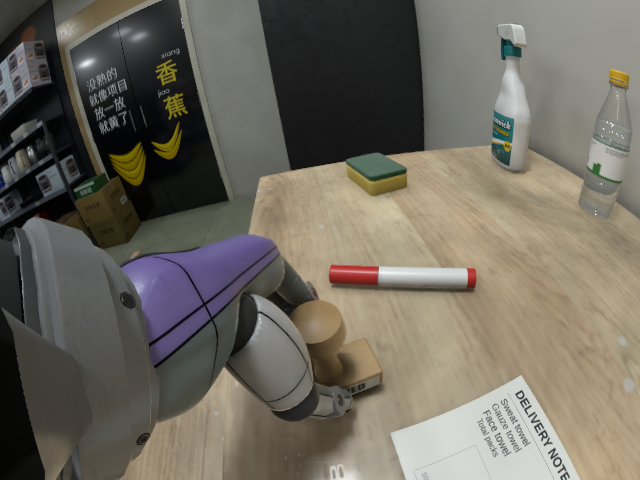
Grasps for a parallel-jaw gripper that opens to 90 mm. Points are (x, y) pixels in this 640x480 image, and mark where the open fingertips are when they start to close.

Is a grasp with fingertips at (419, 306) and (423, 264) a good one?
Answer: Yes

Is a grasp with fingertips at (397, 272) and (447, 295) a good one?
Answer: No

